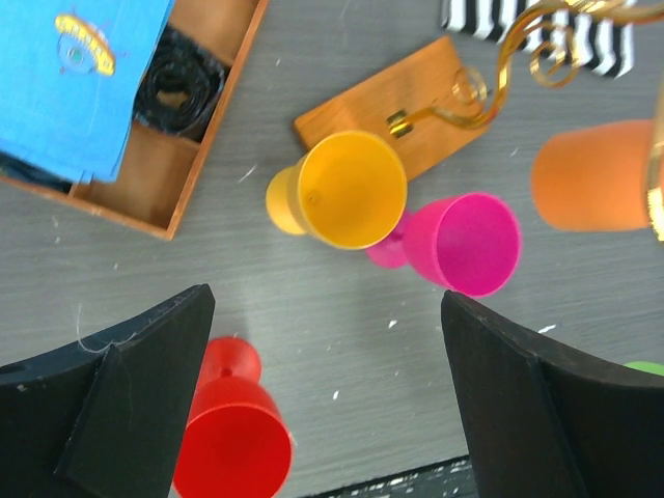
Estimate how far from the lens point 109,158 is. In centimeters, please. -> 32.9 centimetres
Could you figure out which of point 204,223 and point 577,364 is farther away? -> Point 204,223
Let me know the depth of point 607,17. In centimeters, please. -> 21.5 centimetres
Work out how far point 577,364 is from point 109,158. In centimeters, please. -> 35.4 centimetres
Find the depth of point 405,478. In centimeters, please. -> 50.8 centimetres
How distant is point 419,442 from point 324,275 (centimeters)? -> 25.1 centimetres
